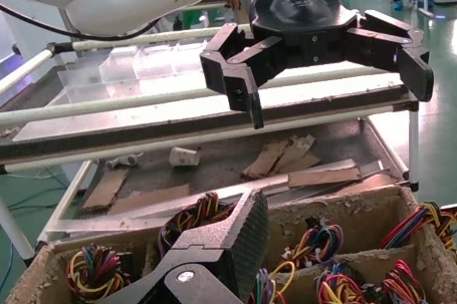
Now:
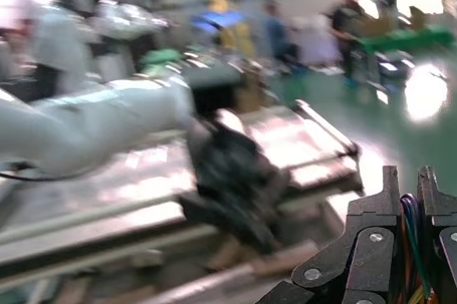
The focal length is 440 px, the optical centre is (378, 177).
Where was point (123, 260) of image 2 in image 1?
[160, 154]
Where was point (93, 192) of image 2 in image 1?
[132, 81]
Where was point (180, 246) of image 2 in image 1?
[217, 148]
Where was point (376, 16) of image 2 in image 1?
out of view
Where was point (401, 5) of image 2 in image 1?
out of view
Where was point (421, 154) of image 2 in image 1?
out of view
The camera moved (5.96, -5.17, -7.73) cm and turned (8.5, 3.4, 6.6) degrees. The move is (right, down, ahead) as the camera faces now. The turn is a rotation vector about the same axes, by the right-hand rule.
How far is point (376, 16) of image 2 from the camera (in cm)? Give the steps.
Match in image 1: out of view, so can't triangulate
Depth by eye ~ 534.4 cm
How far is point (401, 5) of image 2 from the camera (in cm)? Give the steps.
Match in image 1: out of view, so can't triangulate
Depth by eye ~ 534.2 cm
